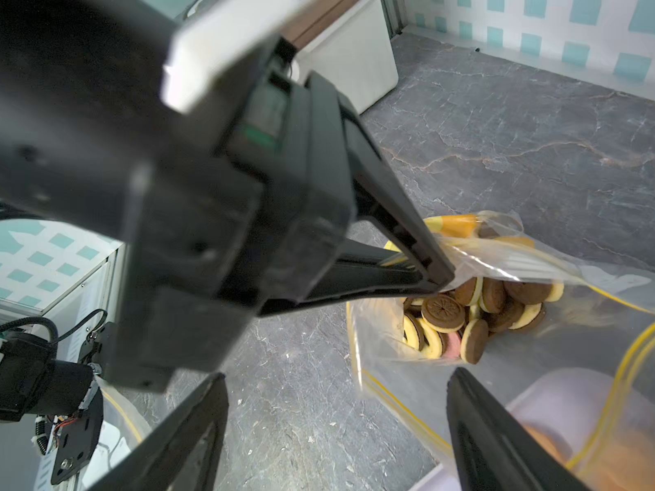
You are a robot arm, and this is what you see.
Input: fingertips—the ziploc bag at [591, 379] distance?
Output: Around 0.196 m
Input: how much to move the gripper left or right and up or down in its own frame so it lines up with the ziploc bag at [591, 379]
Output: 0.171 m to the right, then 0.072 m down
